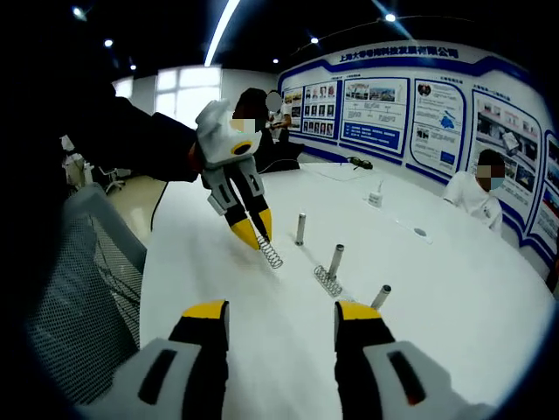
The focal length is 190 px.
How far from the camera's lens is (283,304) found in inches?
8.33

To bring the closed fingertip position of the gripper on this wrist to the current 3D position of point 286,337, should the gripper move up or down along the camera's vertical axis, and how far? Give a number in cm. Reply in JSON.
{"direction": "down", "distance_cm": 7.0}

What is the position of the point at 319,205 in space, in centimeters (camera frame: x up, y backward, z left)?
(2.9, -48.4, -9.5)

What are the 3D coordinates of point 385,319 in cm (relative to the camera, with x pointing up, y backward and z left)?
(-13.4, -18.5, -13.2)

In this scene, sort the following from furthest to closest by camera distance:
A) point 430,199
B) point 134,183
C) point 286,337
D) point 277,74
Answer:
point 277,74
point 134,183
point 430,199
point 286,337

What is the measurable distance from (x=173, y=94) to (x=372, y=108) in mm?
3851

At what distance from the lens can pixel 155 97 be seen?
2.615 m

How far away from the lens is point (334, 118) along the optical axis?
8.808 feet

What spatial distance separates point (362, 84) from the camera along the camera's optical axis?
195.1 centimetres

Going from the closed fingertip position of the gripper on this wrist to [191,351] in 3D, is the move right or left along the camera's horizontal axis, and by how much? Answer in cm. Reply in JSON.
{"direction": "left", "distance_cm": 3.9}

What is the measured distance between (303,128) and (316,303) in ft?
12.413

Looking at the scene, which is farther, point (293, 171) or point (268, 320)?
point (293, 171)

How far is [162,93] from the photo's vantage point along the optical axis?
2.648 meters

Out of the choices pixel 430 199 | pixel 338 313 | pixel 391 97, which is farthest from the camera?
pixel 391 97

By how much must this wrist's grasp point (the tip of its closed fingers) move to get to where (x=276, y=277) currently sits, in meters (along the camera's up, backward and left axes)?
(-0.025, -0.126, 0.014)

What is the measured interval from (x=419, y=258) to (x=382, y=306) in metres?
0.173

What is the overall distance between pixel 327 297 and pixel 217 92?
4.482m

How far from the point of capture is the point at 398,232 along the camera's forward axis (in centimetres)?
38.2

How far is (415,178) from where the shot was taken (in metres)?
1.729

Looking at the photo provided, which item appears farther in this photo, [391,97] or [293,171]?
[391,97]

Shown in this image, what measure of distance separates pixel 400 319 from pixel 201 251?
322 millimetres

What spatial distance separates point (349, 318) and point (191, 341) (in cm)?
8.0

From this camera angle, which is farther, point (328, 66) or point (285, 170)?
point (328, 66)

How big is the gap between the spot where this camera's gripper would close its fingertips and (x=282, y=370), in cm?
9.0

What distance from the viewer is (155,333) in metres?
0.142

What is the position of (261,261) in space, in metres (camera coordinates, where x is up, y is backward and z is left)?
(-0.070, -0.281, 0.034)

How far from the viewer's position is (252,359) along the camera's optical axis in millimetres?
143
